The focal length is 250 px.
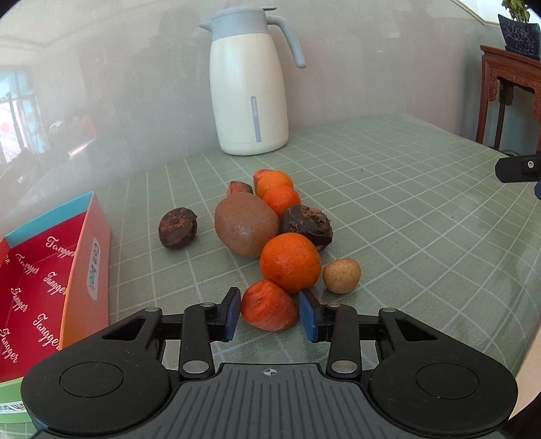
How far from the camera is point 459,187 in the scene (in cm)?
27.7

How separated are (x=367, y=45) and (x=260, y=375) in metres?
0.733

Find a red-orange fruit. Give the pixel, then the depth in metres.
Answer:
(268, 310), 0.141 metres

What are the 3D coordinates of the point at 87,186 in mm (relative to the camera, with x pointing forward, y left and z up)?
(422, 382, 98)

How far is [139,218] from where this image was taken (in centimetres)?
29.3

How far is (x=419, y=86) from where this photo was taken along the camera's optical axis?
62.0 cm

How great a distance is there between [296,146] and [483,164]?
365 mm

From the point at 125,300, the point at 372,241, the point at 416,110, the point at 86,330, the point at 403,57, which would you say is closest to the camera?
the point at 86,330

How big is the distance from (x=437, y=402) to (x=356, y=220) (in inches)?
8.48

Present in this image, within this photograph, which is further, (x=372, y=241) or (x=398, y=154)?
(x=398, y=154)

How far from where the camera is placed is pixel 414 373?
0.051 m

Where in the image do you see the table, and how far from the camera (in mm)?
[405,209], 249 mm

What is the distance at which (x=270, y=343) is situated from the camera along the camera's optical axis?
0.149 meters

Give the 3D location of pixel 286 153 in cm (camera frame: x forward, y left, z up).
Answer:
(40.6, -2.6, 13.2)

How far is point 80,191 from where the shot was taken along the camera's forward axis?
16.48 inches

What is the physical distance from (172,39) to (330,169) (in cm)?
39.0

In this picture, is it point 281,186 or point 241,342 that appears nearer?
point 241,342

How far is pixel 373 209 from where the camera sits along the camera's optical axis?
25.5 centimetres

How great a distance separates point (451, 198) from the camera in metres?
0.258

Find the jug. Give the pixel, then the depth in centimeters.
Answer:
(248, 91), 35.0 centimeters

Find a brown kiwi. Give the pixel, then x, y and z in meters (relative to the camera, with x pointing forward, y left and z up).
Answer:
[246, 228], at (0.192, 0.018, 0.004)

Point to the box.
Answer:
(90, 256)
